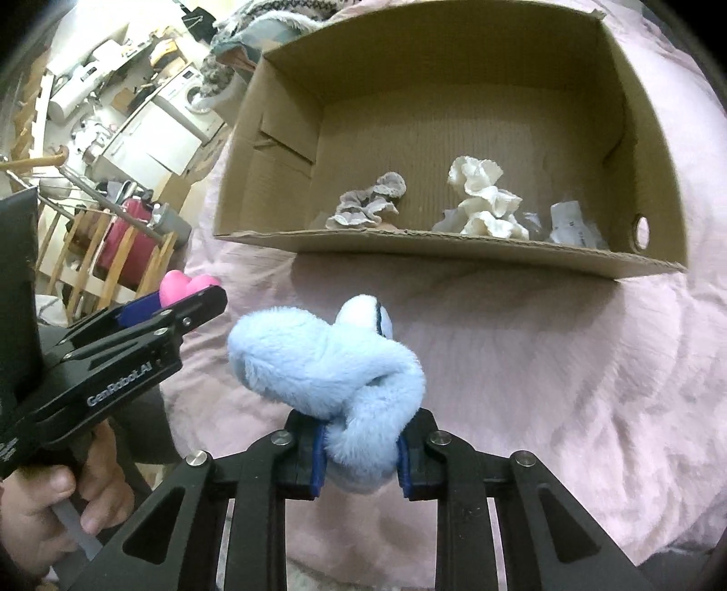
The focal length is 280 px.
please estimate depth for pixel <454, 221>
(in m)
0.189 metres
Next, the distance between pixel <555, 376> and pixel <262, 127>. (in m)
0.285 metres
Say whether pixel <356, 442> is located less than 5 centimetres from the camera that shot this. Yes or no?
no
